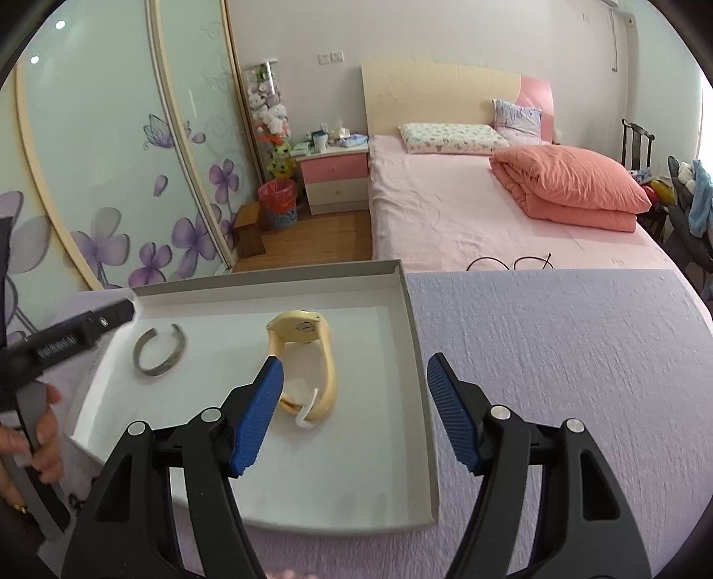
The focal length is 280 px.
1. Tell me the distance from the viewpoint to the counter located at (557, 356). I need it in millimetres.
182 millimetres
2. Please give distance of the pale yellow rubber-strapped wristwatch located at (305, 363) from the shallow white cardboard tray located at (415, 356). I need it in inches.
3.4 inches
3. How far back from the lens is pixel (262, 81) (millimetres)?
1356 millimetres
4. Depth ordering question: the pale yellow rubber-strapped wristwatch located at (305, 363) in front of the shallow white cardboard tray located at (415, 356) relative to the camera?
No
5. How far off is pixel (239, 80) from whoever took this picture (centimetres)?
143.2 centimetres
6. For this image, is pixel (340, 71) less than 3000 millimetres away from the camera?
Yes
